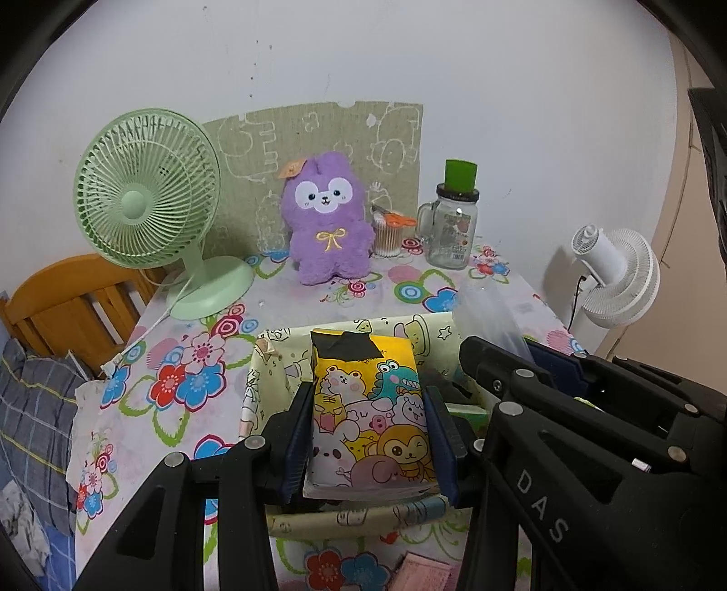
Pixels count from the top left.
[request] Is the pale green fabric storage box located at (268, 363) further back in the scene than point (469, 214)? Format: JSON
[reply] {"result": false}
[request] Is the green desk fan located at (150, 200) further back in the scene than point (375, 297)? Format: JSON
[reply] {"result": false}
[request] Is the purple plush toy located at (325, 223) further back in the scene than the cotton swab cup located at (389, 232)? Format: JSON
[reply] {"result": false}
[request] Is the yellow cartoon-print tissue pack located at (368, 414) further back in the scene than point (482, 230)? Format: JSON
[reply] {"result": false}
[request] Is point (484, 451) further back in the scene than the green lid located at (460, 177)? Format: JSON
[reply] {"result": false}
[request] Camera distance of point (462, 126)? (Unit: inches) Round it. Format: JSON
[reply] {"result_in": 17}
